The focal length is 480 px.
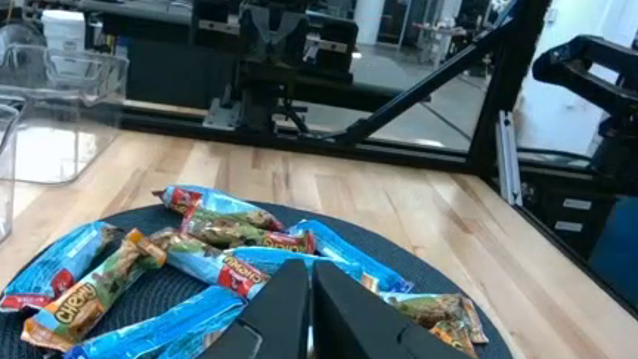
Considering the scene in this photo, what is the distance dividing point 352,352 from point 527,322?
37.7 cm

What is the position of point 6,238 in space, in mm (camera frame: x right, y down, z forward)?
(-238, 45, 338)

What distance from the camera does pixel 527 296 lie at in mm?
437

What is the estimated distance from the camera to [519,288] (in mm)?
444

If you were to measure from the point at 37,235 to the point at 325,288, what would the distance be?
35.1 centimetres

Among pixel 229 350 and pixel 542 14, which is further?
pixel 542 14

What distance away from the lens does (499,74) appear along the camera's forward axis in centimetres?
72.8

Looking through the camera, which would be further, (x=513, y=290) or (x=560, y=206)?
(x=560, y=206)

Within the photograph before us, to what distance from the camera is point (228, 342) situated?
6.6 centimetres

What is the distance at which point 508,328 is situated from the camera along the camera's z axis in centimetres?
38.8

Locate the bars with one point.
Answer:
[102,288]

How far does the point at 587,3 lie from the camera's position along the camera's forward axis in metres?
3.55

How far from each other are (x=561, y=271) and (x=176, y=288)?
36.6 centimetres

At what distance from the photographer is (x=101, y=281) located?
0.971ft

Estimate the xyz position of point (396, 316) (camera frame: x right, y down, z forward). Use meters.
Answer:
(0.012, 0.022, 0.077)

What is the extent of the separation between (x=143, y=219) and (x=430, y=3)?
4.12 meters

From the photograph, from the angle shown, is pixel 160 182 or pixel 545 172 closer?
pixel 160 182

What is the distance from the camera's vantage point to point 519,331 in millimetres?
387
